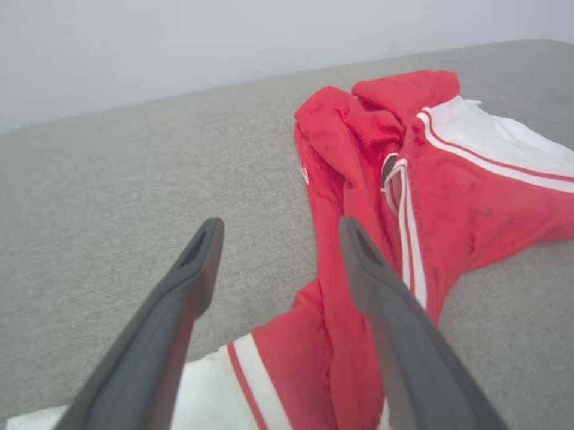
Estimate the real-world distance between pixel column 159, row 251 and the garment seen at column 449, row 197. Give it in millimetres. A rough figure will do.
213

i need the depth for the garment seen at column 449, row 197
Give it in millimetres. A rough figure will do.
203

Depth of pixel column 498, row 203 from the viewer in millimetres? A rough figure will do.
202

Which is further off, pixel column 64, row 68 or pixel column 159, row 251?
pixel column 64, row 68

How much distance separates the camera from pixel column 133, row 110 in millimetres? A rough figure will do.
364

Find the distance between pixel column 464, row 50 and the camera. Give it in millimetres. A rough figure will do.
441

